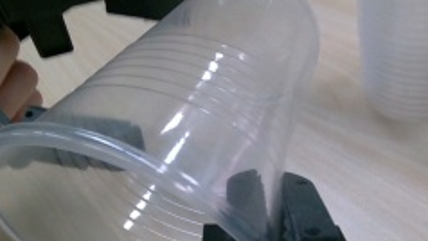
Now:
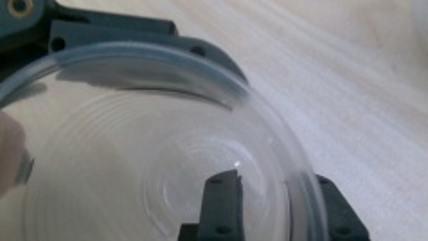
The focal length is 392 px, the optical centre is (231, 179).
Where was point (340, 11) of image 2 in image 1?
[310, 87]
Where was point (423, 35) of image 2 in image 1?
[370, 98]
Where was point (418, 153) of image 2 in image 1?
[370, 178]
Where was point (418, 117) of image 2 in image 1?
[369, 153]
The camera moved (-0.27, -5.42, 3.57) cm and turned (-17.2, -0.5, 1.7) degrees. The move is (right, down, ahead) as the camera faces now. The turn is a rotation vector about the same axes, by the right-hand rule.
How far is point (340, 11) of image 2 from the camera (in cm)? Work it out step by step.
Match in image 1: (310, 87)
Lens distortion: small
Corrected for the turn = (310, 87) rotated by (17.2, 0.5, -1.7) degrees = (319, -54)
Shift in y = -54 - 11 = -65 px
Pixels from centre = -54 - 179 = -233 px
Depth = (focal length * move down - pixels from centre * move ahead) / shift = (392 * (-5.42) - (-233) * 3.57) / (-65) = (-2124.64 - (-831.81)) / (-65) = -1292.83 / (-65) = 19.9 cm
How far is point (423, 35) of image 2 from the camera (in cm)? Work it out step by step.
Match in image 1: (370, 98)
Lens distortion: small
Corrected for the turn = (370, 98) rotated by (17.2, 0.5, -1.7) degrees = (386, -43)
Shift in y = -43 - 35 = -78 px
Pixels from centre = -43 - 179 = -222 px
Depth = (focal length * move down - pixels from centre * move ahead) / shift = (392 * (-5.42) - (-222) * 3.57) / (-78) = (-2124.64 - (-792.54)) / (-78) = -1332.1 / (-78) = 17.1 cm
